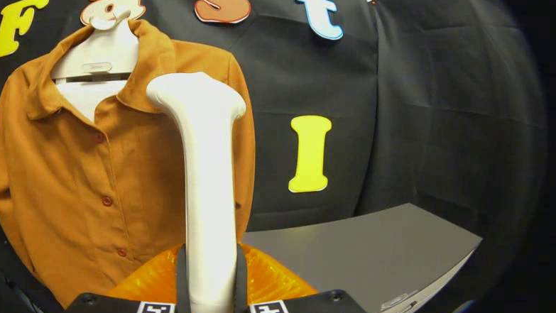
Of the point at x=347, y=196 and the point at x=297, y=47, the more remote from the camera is the point at x=347, y=196.
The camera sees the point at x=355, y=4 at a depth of 82.0 cm.
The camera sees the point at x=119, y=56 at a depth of 23.2 cm.
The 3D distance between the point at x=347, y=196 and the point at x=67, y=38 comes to 105.7 cm.
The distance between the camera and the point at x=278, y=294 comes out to 8.3 cm.
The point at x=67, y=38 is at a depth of 18.2 cm.
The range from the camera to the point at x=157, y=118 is 25.2 cm.
